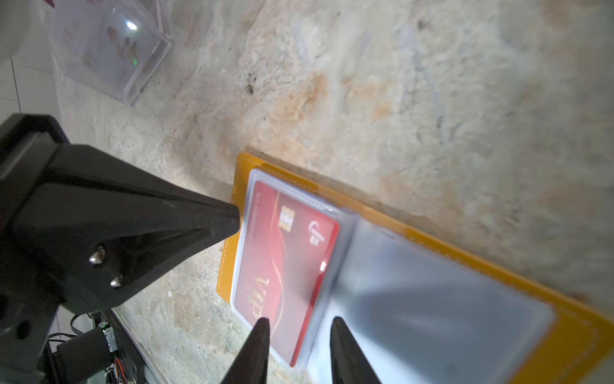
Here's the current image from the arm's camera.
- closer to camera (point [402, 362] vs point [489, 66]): Point [489, 66]
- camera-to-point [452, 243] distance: 8.2 cm
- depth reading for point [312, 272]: 10.3 cm
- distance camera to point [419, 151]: 8.4 cm
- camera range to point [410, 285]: 8.5 cm
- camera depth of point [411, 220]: 8.9 cm
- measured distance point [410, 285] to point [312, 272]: 4.2 cm
